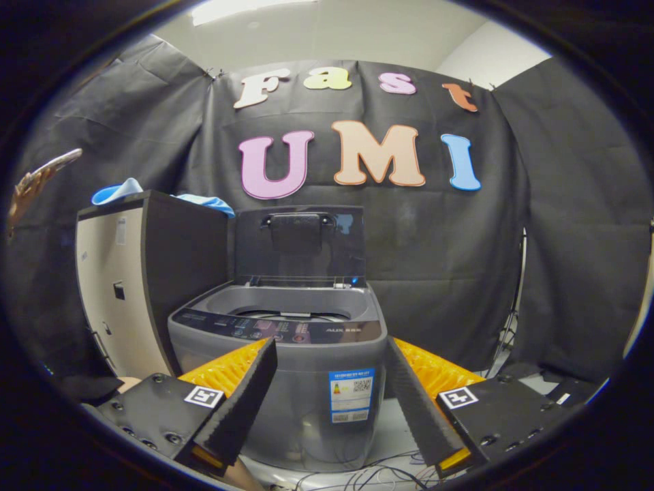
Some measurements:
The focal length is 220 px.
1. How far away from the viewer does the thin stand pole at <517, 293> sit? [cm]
Its depth is about 73.3 centimetres.
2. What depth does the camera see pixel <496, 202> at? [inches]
Maybe 28.6 inches.
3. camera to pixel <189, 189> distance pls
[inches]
It's roughly 30.6 inches from the lens.
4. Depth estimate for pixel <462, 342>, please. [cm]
Pixel <462, 342> sits about 76.1 centimetres away.
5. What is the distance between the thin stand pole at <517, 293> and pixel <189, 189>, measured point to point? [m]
The distance is about 1.539 metres.
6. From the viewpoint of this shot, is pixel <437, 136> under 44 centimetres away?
no
